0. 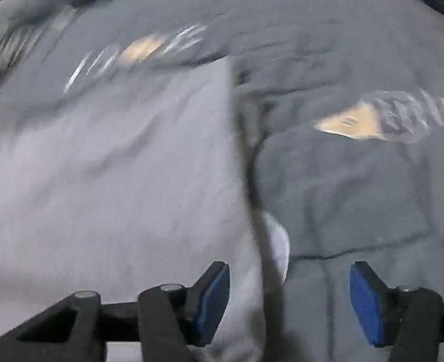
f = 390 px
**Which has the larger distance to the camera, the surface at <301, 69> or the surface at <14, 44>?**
the surface at <14, 44>

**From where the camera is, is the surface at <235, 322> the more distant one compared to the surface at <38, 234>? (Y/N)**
N

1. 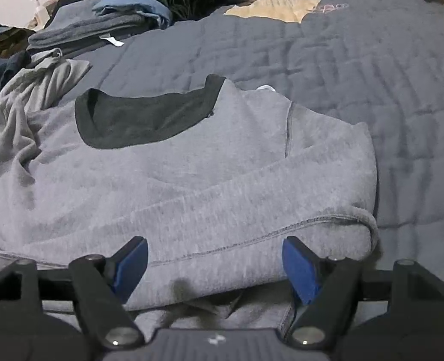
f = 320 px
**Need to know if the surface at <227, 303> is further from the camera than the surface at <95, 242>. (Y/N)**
N

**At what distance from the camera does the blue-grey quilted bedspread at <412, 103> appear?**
~12.3 in

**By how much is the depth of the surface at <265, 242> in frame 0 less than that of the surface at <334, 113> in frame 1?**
3.5 in

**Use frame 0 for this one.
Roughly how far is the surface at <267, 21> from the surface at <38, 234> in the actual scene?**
~15.1 in

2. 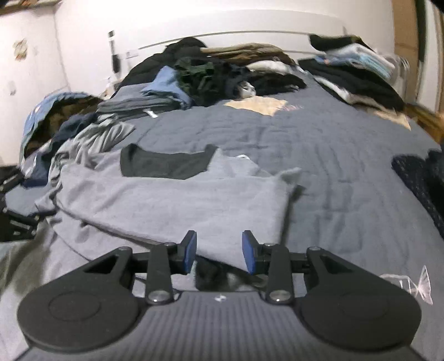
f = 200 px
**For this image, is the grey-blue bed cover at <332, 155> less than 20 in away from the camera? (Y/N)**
Y

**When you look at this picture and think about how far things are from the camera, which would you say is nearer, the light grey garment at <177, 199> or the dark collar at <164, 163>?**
the light grey garment

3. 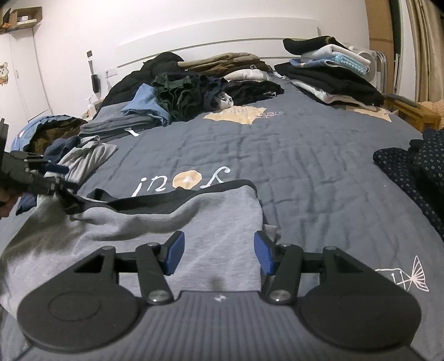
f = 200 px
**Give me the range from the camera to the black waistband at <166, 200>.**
~12.3 in

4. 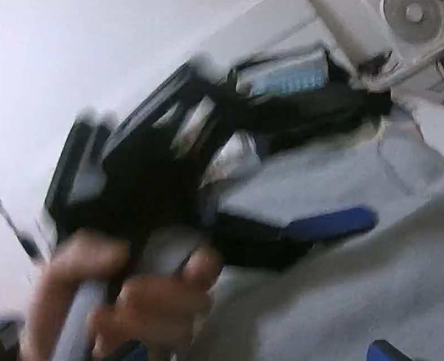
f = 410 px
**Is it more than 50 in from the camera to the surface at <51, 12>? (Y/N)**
Y

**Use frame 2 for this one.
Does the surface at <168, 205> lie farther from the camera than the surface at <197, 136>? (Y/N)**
N

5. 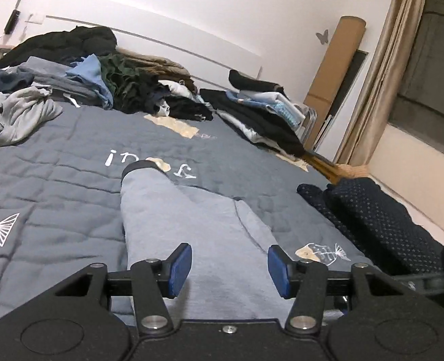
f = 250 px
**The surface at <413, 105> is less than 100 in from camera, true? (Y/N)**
Y

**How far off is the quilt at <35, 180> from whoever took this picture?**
~11.6 in

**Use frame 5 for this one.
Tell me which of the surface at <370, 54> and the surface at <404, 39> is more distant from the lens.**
the surface at <370, 54>

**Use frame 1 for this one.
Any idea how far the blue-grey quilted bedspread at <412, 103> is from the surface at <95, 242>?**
~14.1 in

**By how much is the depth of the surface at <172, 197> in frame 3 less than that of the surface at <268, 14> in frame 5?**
57.1 in

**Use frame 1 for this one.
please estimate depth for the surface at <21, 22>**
~65.9 in

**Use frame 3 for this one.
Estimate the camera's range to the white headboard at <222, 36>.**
~51.1 in

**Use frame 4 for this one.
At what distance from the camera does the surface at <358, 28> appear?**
~70.5 in

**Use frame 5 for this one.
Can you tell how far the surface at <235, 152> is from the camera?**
~33.2 in

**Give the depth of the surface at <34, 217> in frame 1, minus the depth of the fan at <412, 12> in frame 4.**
-45.7 in

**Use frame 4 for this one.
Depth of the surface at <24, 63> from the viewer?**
~81.4 in

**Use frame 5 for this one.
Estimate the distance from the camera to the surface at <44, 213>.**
~10.0 in

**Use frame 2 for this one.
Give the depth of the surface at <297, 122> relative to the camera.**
~20.4 in

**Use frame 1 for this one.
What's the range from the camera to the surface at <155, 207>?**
~9.8 in

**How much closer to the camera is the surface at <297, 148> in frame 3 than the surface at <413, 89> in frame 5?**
37.8 in

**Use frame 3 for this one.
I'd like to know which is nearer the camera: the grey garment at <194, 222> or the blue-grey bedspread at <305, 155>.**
the grey garment

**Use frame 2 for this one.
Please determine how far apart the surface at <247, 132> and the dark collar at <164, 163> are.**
~8.5 in

